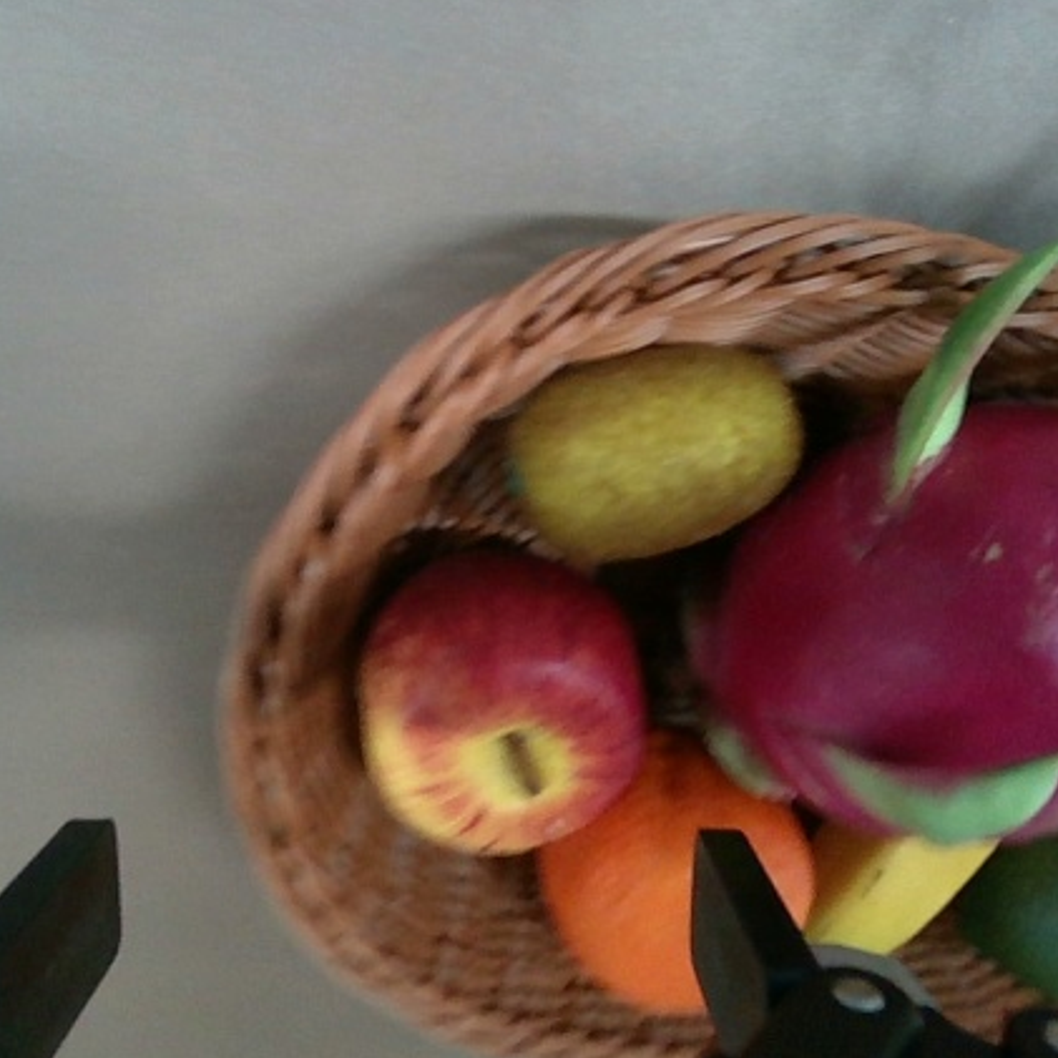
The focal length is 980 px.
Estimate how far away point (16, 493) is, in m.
0.265
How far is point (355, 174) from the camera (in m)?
0.244
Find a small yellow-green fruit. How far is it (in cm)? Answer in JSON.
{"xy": [654, 448], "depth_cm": 20.6}
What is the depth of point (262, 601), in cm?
21.2
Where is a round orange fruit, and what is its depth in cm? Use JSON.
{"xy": [662, 888], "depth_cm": 24.2}
